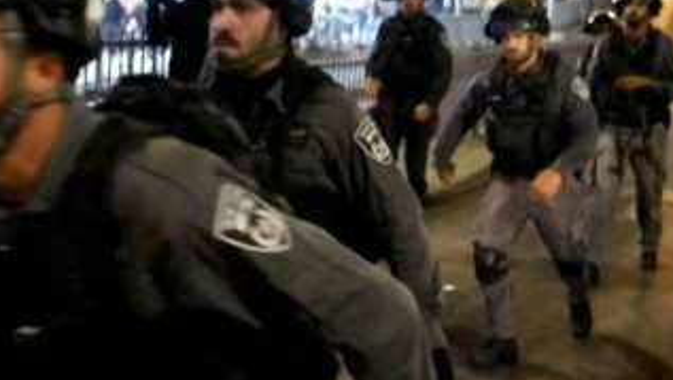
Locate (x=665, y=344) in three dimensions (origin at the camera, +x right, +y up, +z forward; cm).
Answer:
(189, -89, 738)

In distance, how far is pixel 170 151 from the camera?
2287 mm

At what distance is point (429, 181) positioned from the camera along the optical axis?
12.7 metres

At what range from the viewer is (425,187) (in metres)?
11.3

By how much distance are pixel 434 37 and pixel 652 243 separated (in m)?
2.35

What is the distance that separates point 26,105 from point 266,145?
4.90 feet

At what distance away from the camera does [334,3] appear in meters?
38.0

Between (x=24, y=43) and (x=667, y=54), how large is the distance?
7686mm

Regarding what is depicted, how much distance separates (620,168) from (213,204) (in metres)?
7.44

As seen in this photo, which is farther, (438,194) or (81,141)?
(438,194)

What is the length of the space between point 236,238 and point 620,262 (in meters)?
7.73

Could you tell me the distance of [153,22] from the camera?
20.4 ft

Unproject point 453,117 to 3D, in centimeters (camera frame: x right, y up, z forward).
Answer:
(68, 42, 739)

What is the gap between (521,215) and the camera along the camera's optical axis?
6.98 m

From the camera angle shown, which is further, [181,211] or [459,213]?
[459,213]

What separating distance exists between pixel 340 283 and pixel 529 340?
523cm

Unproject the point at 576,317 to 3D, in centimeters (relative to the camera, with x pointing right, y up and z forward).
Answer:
(140, -74, 744)

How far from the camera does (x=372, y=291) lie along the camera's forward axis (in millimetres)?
2322

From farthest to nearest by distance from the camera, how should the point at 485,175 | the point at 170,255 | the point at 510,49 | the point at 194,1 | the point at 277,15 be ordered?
the point at 485,175
the point at 510,49
the point at 194,1
the point at 277,15
the point at 170,255

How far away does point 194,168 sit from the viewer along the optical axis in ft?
7.44

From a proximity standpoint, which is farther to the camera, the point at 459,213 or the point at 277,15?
the point at 459,213

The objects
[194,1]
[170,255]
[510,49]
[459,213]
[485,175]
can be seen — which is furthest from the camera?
[485,175]

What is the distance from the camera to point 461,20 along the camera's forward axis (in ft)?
95.7
